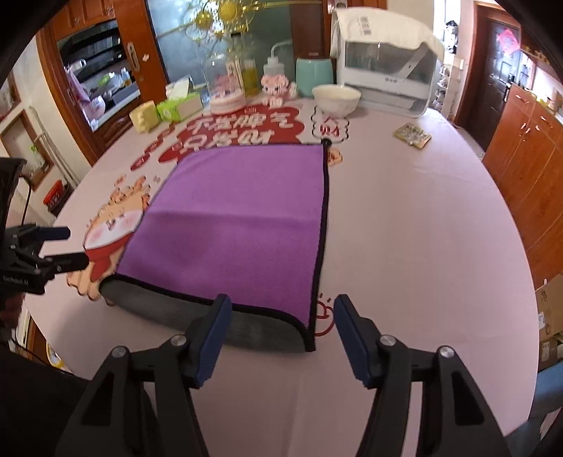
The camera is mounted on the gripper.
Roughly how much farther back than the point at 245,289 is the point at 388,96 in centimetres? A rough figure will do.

Close to 18 centimeters.

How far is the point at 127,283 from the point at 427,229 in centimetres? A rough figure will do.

Close to 41 centimeters.

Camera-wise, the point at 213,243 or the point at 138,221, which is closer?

The point at 213,243 sits closer.

